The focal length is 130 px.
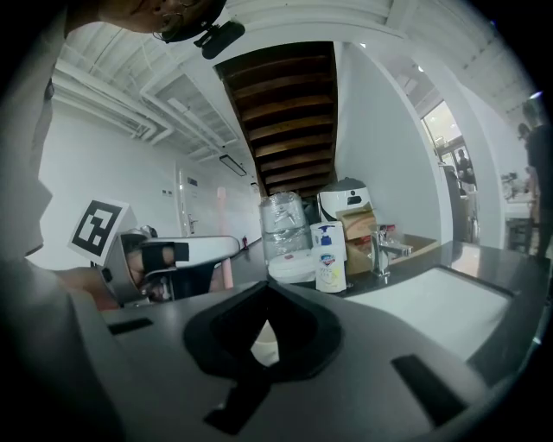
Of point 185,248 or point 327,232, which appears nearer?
point 185,248

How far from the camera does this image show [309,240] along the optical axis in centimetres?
140.6

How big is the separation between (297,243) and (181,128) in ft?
7.554

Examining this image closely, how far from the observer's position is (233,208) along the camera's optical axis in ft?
11.639

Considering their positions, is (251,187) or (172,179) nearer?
(172,179)

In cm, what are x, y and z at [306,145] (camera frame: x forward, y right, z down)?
(170.9, 45.4, -108.6)

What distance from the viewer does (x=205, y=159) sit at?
233.4 cm

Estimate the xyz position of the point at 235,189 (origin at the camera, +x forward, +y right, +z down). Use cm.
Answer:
(382.0, -119.8, -94.3)

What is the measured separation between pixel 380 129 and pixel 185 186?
2796 mm

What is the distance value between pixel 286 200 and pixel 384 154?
1.086 meters

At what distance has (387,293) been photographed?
0.274m

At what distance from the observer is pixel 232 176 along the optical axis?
12.178 ft

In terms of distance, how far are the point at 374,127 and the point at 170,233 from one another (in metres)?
2.776

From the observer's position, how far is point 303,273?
0.940m

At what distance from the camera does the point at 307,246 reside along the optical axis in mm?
1398

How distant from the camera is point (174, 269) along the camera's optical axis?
0.362 ft

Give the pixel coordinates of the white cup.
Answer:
(262,341)

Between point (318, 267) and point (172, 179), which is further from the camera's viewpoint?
point (172, 179)
